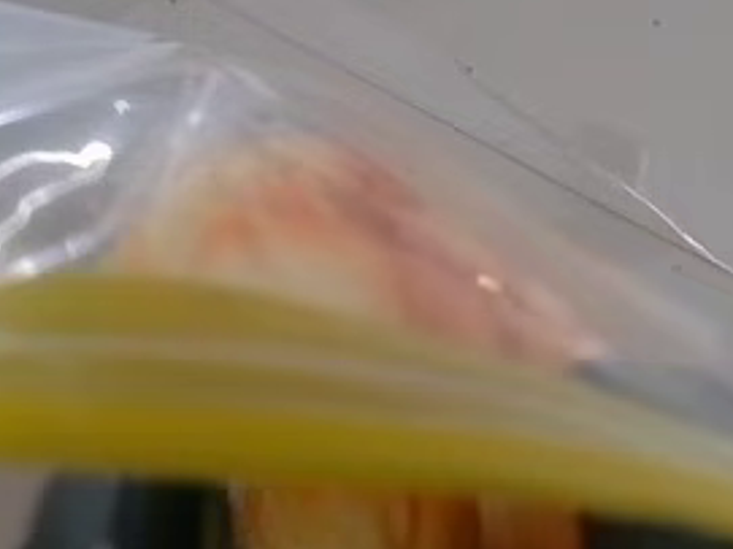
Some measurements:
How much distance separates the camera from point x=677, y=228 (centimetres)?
24.2

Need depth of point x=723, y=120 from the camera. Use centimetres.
27.7

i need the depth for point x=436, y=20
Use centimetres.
28.6

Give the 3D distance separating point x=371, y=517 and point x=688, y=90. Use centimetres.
23.2

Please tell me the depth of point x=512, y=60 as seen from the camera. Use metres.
0.278

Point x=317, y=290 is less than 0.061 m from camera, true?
no

